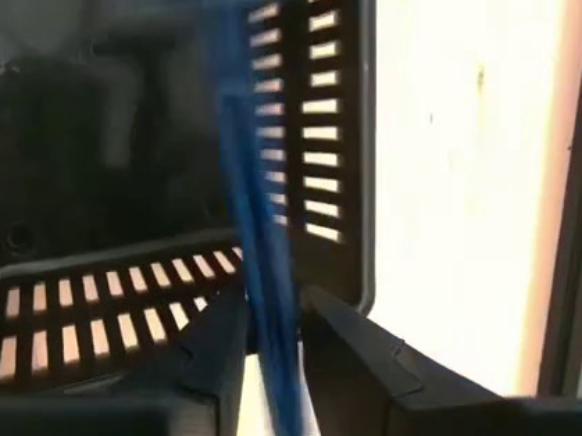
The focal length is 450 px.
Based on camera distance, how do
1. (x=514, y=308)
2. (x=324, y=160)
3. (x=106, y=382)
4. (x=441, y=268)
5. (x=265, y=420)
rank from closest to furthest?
(x=106, y=382)
(x=324, y=160)
(x=265, y=420)
(x=441, y=268)
(x=514, y=308)

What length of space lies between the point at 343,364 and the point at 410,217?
131 mm

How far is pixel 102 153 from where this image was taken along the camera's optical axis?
13.4 cm

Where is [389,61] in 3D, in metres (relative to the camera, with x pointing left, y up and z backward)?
(-0.037, 0.060, -0.180)

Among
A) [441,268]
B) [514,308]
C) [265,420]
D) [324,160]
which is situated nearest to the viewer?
[324,160]

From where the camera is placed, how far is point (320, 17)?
12.1cm

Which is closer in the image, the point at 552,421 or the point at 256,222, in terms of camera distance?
the point at 552,421

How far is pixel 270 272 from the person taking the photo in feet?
0.350

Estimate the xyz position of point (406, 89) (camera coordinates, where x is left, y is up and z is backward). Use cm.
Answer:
(-4.5, 5.1, -18.6)

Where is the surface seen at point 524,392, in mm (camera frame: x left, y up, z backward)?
(-131, -99, -269)

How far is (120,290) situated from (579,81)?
0.233 m

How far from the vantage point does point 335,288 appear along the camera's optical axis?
13.0 centimetres

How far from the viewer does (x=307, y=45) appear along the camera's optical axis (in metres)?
0.126

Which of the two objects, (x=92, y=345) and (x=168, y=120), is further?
(x=168, y=120)

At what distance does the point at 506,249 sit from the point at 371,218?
141 millimetres

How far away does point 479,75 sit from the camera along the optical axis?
0.667 feet

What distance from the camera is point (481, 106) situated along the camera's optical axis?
0.207 metres

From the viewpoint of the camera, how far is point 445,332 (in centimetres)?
22.7

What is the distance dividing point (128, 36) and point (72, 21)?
16mm

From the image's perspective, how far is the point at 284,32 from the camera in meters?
0.131

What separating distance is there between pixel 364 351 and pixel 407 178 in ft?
0.438

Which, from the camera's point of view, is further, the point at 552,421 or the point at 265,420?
the point at 265,420

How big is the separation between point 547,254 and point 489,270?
0.138 ft
